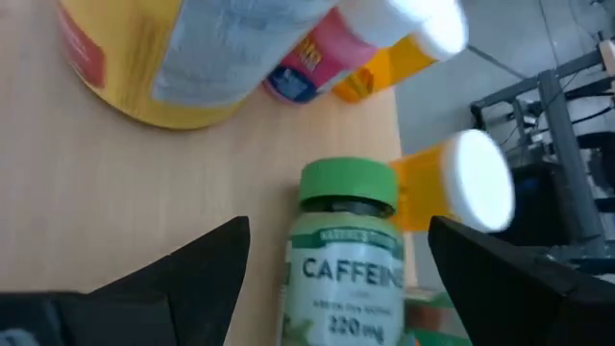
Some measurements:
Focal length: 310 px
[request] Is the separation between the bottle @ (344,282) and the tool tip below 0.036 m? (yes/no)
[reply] yes
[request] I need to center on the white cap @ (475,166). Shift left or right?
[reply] right
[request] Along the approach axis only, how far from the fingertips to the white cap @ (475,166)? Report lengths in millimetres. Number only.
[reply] 23
